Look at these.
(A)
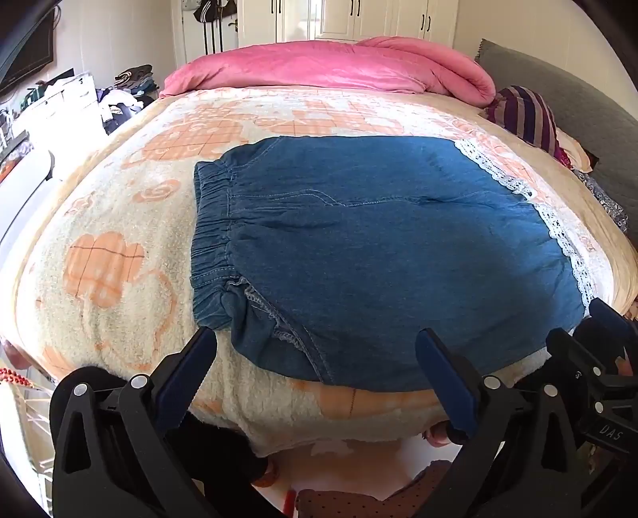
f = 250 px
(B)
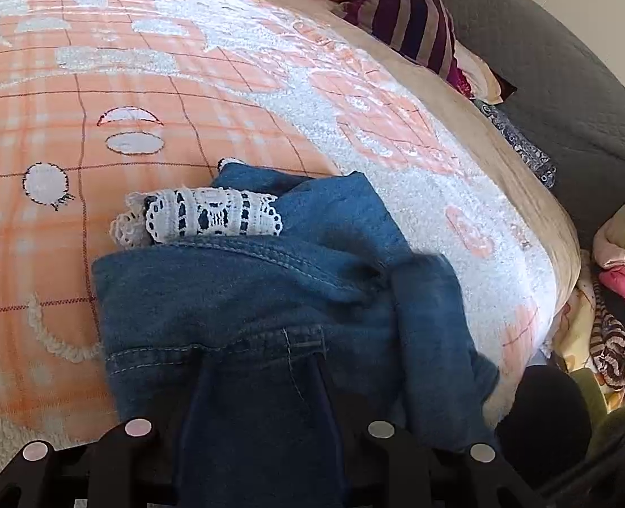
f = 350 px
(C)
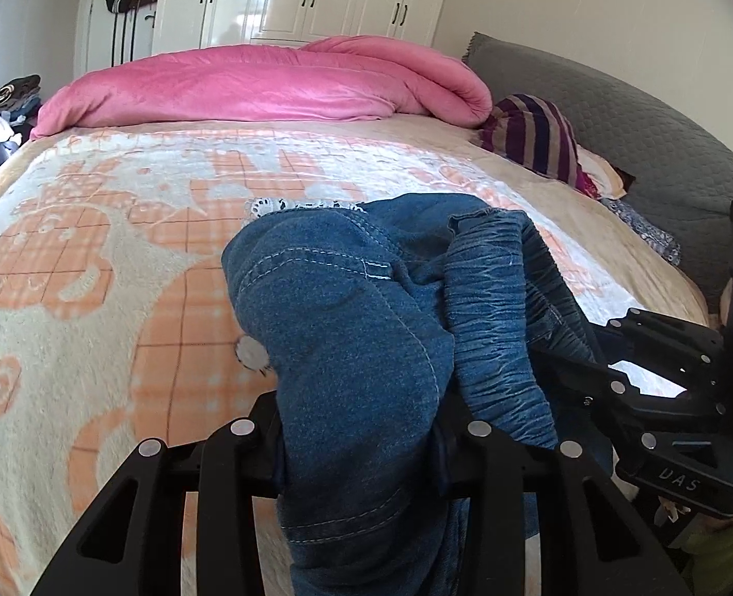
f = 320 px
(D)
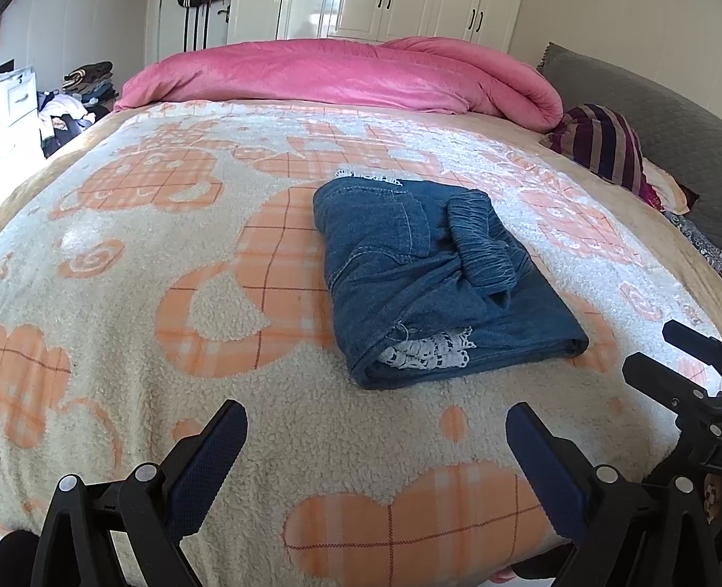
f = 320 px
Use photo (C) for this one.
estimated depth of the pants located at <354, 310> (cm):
9.8
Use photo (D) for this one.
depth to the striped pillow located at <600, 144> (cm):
80.4
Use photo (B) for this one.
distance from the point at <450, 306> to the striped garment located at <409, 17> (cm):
108.4
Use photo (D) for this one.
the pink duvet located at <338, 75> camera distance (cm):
70.4
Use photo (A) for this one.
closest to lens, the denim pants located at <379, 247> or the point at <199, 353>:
point at <199, 353>
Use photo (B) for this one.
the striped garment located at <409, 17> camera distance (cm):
87.4
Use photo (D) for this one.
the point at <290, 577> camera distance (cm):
10.6
